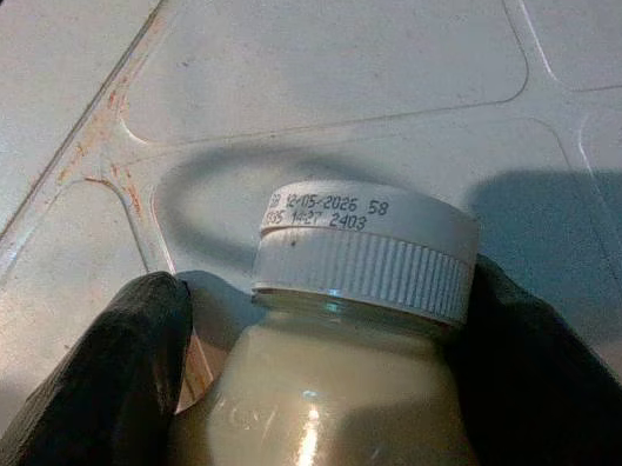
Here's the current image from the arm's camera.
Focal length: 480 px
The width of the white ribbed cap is 0.7 inches.
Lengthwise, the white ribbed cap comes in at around 1.4 inches.
